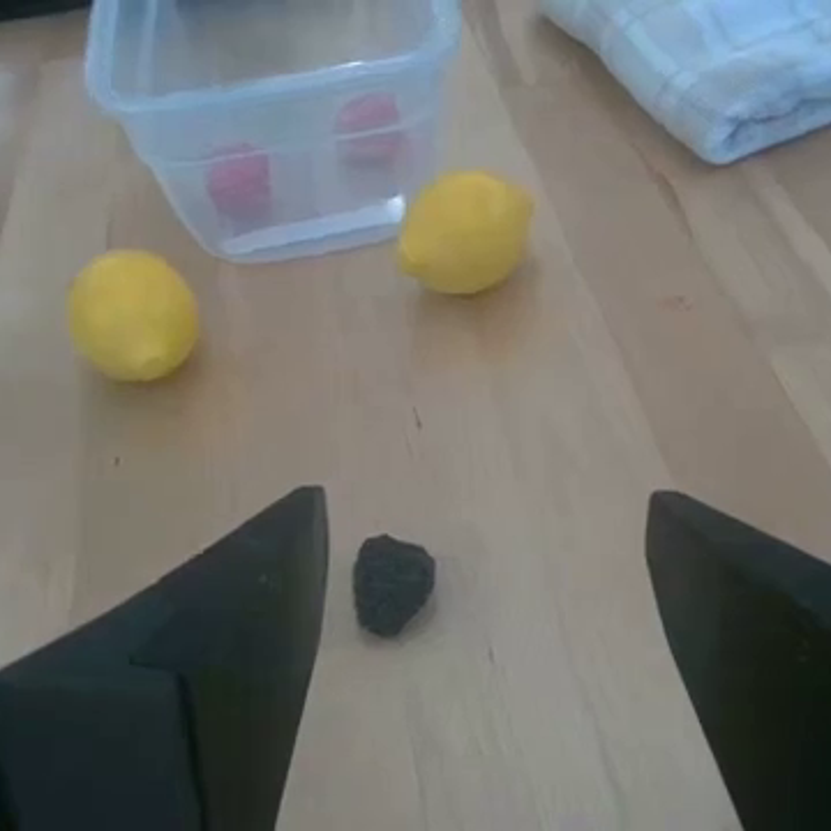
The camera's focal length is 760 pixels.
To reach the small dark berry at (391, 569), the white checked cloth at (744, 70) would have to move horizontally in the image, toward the left.
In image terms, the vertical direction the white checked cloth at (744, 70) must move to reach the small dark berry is down.
